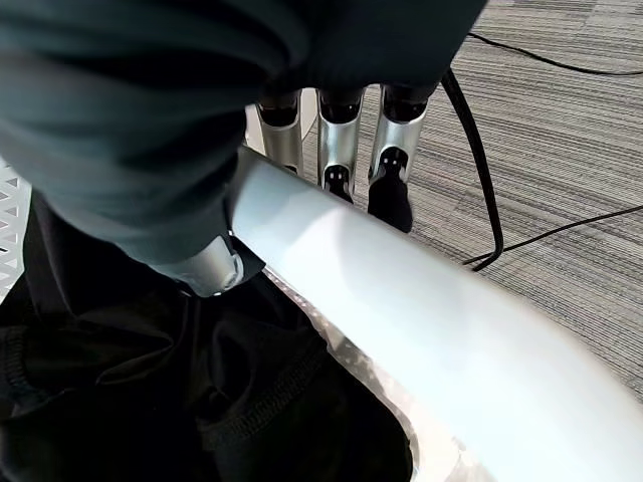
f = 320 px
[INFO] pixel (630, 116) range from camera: 21.2 inches
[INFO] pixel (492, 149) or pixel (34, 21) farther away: pixel (492, 149)
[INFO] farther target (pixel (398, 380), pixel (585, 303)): pixel (585, 303)
